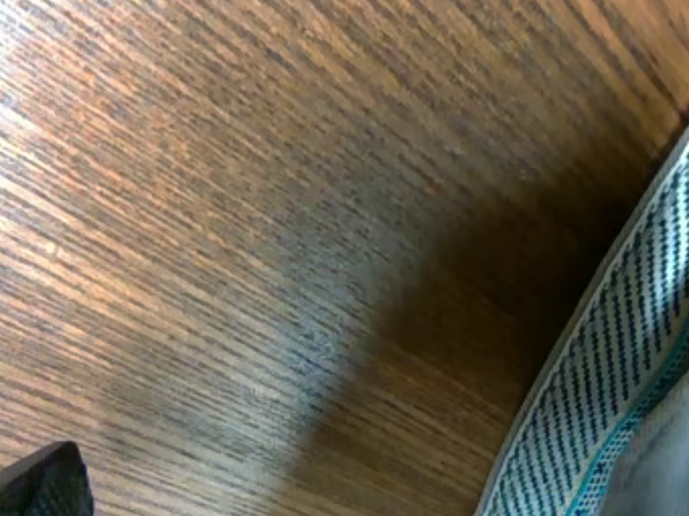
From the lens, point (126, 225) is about 8.9 cm away.
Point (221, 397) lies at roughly 10.7 cm from the camera.
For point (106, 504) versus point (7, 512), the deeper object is point (106, 504).
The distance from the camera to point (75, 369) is 10.1 cm.
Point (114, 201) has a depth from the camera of 8.7 cm.
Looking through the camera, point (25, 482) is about 8.5 cm away.
